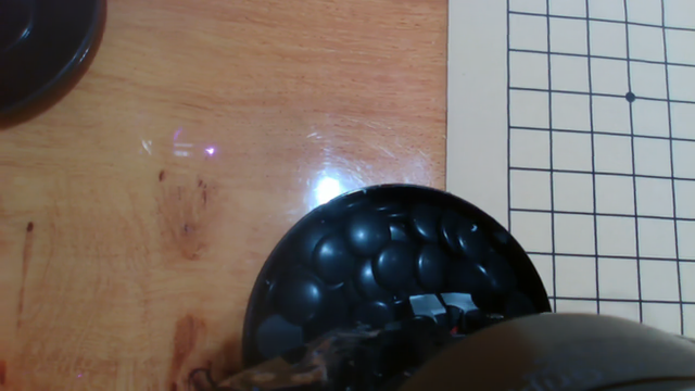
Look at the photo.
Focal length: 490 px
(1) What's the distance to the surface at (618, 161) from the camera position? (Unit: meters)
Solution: Roughly 0.273 meters.
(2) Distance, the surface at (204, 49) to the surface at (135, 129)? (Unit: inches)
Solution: Roughly 2.2 inches.
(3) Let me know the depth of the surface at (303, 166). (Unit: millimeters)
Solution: Roughly 258 millimeters.
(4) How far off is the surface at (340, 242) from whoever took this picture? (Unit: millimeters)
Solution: Roughly 218 millimeters.
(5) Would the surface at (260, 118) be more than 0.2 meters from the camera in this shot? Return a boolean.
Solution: True
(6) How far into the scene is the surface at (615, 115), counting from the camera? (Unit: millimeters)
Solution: Roughly 277 millimeters.
